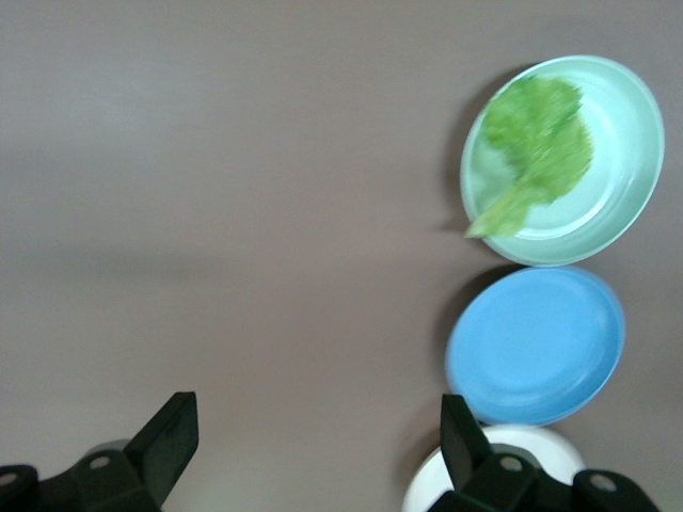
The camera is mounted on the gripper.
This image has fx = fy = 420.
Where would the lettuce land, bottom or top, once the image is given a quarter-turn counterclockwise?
Top

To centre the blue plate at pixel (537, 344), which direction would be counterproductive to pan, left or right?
Left

